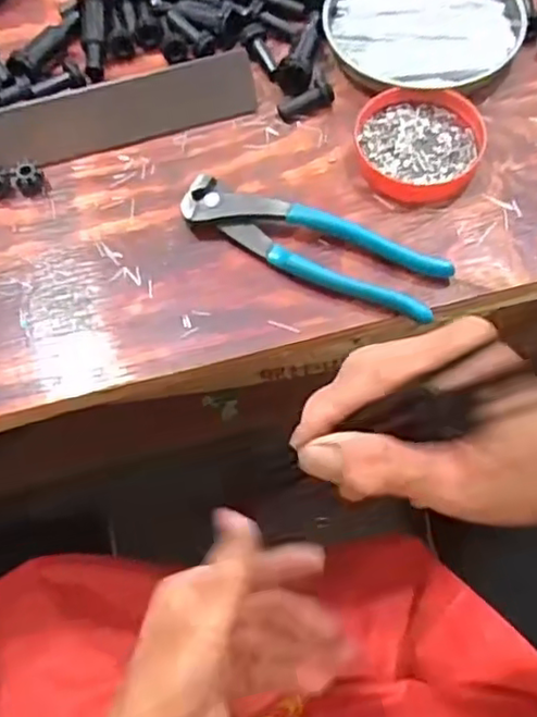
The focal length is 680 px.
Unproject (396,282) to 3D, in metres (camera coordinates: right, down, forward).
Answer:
(0.075, -0.044, 0.401)

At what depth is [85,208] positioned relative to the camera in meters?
0.444

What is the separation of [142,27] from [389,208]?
232 millimetres

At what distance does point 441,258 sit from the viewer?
39.8 cm

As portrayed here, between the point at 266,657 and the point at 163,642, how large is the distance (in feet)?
0.230

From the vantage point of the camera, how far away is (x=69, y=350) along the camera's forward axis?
0.399 meters

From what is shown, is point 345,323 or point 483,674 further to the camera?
point 483,674

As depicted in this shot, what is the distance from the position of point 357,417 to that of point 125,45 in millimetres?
351

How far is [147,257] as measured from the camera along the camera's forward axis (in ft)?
1.399

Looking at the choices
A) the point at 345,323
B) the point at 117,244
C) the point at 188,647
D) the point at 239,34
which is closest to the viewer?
the point at 188,647

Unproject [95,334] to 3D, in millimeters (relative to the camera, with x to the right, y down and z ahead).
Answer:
(-101, -13, 403)

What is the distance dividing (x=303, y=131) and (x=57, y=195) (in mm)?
167

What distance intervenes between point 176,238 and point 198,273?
0.097ft

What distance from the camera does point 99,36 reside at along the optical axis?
48.9 centimetres

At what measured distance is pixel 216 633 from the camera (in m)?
0.328

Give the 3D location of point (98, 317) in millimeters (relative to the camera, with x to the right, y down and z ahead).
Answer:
(-100, -24, 408)

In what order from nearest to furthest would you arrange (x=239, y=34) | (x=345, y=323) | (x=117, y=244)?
(x=345, y=323), (x=117, y=244), (x=239, y=34)

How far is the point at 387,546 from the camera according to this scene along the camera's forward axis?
0.593 meters

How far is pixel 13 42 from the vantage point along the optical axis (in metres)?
0.516

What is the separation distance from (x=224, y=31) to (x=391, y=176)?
0.165 m

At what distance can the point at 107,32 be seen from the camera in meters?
0.495

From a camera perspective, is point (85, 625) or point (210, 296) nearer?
point (210, 296)
